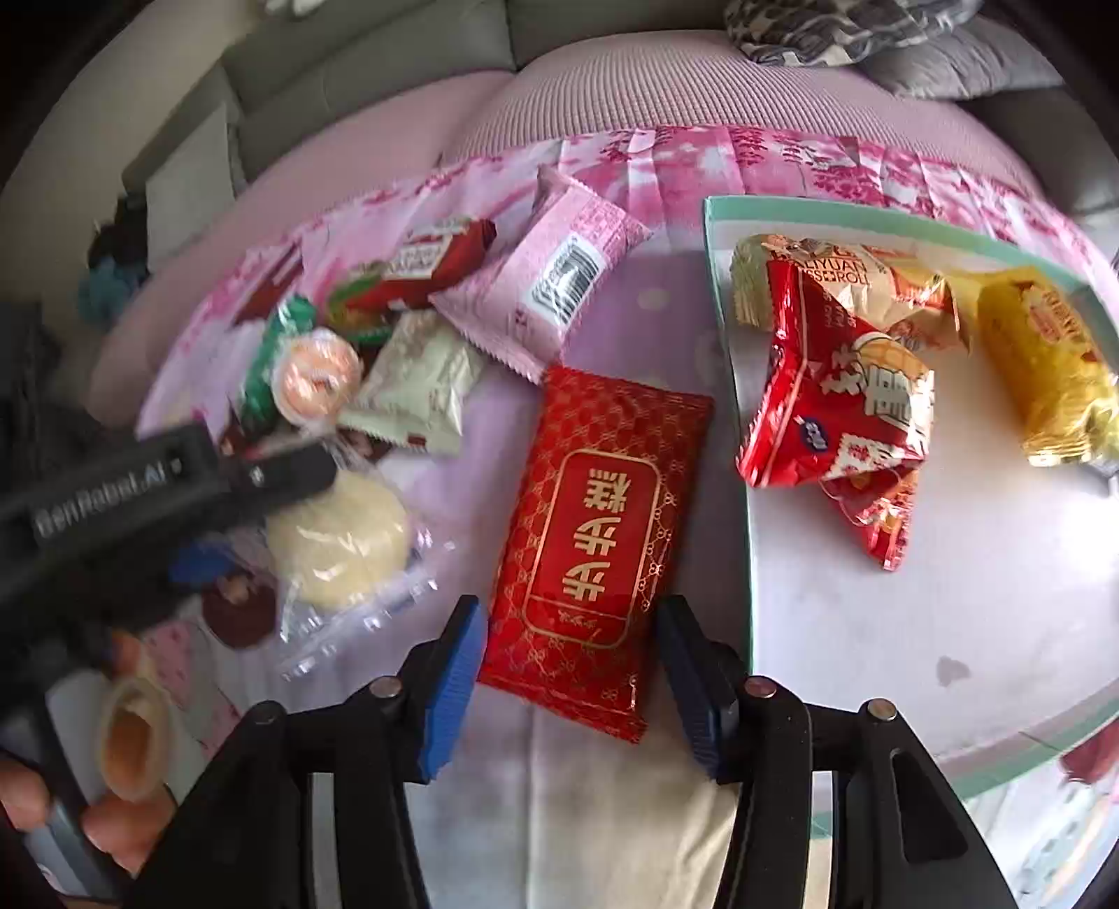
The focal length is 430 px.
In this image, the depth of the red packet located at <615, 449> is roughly 13.8 centimeters.
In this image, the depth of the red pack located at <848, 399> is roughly 9.0 centimeters.
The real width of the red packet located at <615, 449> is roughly 5.1 centimeters.
